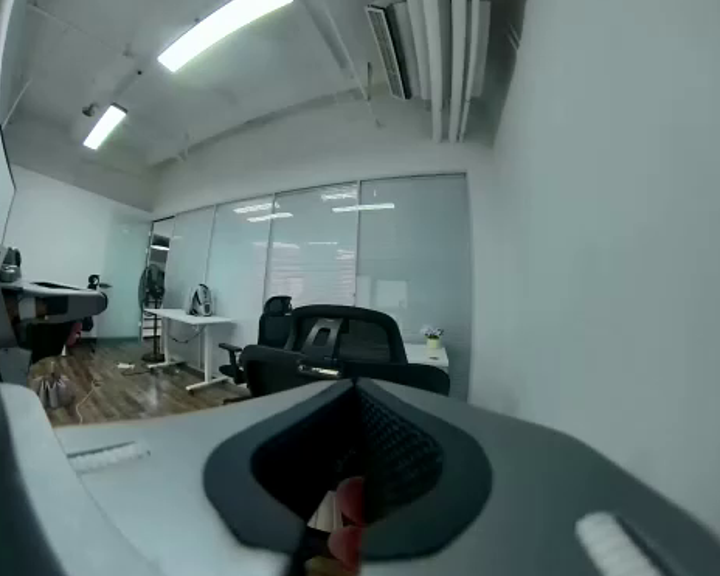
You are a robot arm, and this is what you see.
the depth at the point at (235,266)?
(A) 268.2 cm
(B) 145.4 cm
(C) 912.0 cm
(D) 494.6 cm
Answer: A
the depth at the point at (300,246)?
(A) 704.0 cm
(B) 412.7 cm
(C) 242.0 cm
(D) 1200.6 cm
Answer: C
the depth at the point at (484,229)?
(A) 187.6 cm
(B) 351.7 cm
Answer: A
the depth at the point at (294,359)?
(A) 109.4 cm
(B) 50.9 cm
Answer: B
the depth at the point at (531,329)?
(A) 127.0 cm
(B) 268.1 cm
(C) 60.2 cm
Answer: A
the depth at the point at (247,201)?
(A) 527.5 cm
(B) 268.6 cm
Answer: B
